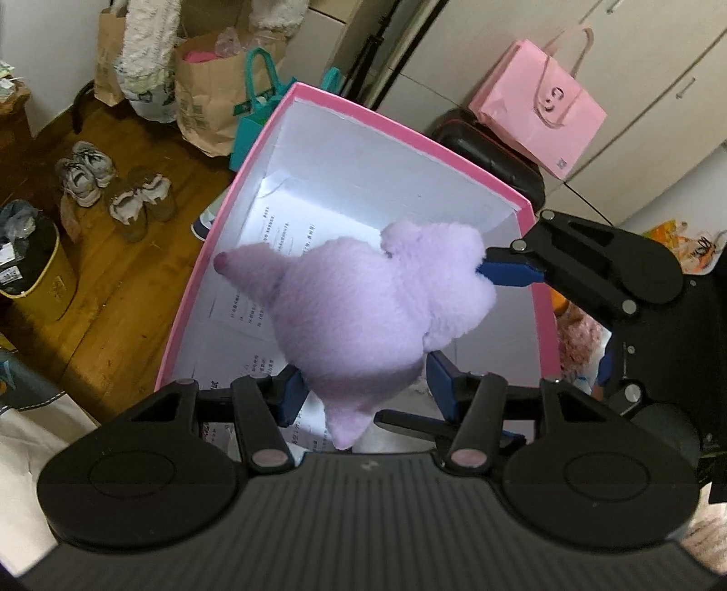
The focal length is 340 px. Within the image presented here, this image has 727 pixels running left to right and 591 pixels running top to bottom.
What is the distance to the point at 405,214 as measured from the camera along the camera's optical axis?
0.280m

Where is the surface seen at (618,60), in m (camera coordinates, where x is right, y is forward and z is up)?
(0.678, 0.571, 0.595)

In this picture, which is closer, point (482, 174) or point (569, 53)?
point (482, 174)

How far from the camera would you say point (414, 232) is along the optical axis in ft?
0.456

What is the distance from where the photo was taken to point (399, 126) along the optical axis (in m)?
0.209

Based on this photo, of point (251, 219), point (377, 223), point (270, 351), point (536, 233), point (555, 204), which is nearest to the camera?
point (536, 233)

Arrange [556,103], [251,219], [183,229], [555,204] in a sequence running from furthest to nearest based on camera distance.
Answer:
[555,204]
[183,229]
[556,103]
[251,219]

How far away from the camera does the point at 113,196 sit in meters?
0.768

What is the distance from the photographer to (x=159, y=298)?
2.532 feet

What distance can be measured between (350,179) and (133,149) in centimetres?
106.8

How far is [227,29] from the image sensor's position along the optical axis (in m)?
0.668

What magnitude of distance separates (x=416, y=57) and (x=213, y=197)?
28.64 inches

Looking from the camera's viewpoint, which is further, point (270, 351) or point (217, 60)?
point (217, 60)

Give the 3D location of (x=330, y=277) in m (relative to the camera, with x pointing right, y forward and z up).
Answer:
(-0.013, 0.124, 0.001)

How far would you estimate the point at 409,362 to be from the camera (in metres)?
0.132

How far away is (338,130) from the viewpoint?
21.6 cm

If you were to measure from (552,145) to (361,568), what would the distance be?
0.940 m

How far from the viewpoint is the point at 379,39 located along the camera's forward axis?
0.913 metres

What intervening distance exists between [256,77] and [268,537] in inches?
37.27

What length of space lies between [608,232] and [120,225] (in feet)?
3.425

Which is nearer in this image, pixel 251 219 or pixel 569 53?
pixel 251 219

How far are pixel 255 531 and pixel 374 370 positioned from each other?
3.52 inches

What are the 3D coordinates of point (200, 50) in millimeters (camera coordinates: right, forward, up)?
(-442, 664, 609)
